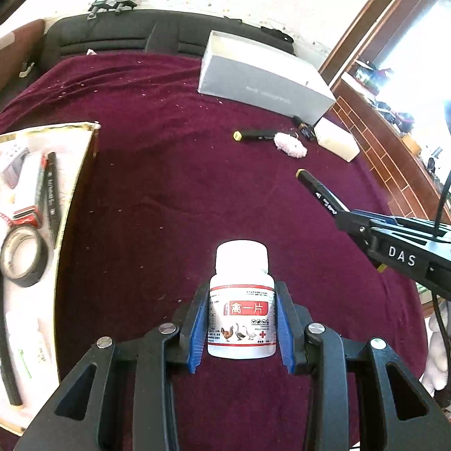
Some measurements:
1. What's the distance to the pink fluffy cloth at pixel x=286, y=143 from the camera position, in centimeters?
Its depth is about 30.8 cm.
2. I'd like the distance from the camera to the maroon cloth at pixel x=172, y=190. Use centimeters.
Around 22.2 cm.
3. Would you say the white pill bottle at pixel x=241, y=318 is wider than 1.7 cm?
Yep
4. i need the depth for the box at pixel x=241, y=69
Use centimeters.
Roughly 29.6 cm.
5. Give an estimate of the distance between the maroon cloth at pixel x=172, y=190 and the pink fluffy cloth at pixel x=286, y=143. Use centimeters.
Just about 19.5 cm.
